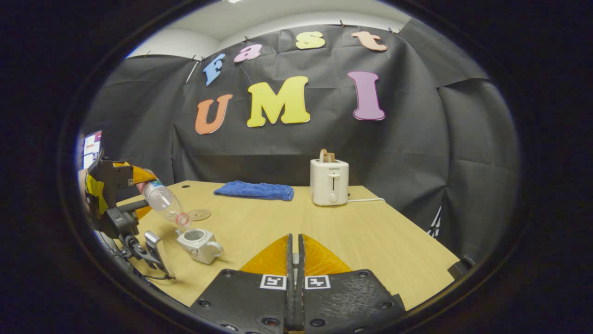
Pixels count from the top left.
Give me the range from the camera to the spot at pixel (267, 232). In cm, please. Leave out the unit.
33.5

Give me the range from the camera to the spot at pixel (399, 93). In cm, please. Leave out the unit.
51.3

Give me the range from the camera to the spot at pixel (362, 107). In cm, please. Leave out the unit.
57.7

